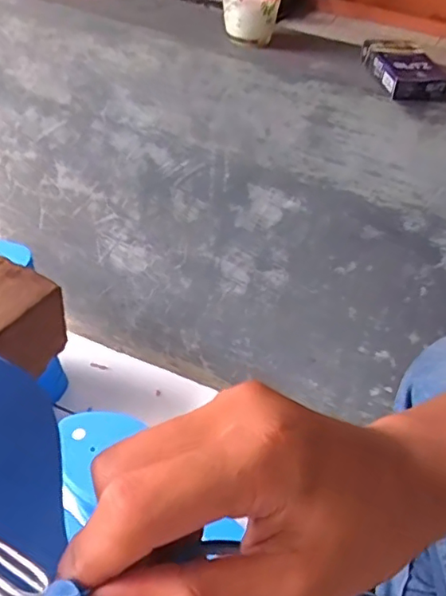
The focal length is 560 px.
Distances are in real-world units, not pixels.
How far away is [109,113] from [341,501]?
60.9cm

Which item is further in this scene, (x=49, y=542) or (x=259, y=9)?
(x=259, y=9)

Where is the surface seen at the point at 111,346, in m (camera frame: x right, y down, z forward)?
(-0.188, 0.084, 0.961)

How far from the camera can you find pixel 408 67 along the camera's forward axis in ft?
1.663

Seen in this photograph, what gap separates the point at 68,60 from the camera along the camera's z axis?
65.8 centimetres

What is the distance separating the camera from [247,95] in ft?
1.876

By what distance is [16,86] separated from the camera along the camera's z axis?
0.715 metres

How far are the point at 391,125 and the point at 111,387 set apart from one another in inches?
23.11

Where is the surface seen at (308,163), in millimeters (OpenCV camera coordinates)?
(90, -140, 590)

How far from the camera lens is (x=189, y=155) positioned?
0.657m

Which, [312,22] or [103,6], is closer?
[103,6]

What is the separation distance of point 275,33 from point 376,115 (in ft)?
0.512

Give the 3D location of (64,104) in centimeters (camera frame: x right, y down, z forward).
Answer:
(-18.9, -23.1, 69.6)

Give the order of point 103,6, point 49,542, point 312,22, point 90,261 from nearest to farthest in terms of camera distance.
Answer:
point 49,542
point 103,6
point 90,261
point 312,22

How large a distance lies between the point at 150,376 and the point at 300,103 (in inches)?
20.33

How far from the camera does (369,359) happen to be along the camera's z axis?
0.719 meters

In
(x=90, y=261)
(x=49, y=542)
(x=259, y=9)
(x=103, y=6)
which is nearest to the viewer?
(x=49, y=542)

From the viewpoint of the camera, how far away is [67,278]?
2.996ft

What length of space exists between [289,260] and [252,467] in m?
0.546

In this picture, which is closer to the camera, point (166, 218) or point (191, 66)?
point (191, 66)

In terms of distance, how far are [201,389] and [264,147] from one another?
43.6 centimetres

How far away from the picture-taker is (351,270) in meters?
0.651

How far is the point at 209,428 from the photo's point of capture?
0.554ft
